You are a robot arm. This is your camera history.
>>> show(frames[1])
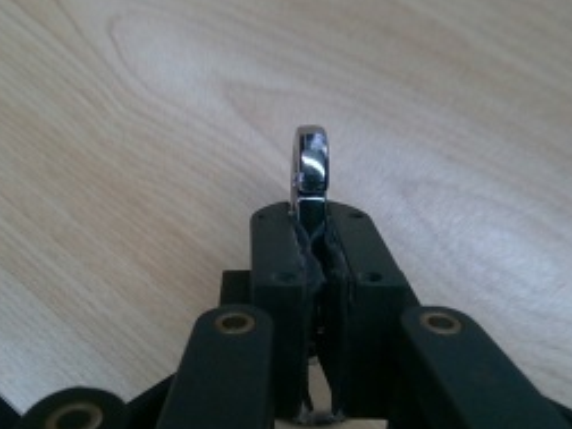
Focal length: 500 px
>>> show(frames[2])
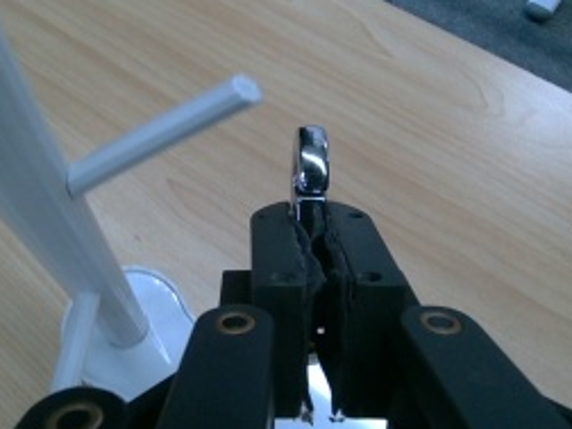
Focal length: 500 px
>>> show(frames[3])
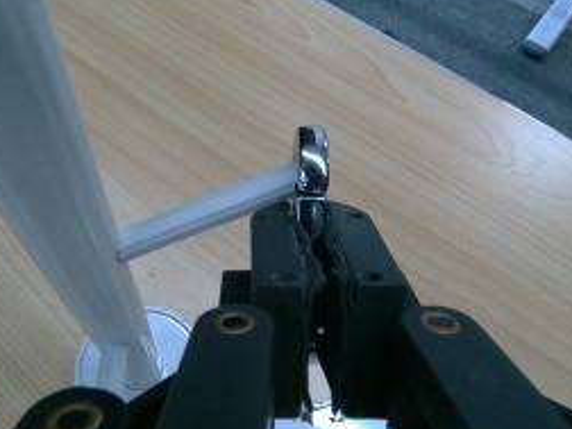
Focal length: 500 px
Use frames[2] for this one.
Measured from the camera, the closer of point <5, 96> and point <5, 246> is point <5, 96>.
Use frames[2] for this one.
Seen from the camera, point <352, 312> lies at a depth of 7.8 cm.
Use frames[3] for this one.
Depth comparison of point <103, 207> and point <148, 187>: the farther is point <148, 187>.
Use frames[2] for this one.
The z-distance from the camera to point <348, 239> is 9.2 cm.
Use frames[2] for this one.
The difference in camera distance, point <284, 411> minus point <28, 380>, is -14.2 cm.
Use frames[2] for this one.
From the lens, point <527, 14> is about 137.6 cm away.
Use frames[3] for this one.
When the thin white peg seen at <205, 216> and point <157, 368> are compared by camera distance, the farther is point <157, 368>.
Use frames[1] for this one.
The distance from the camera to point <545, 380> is 12.0 cm.
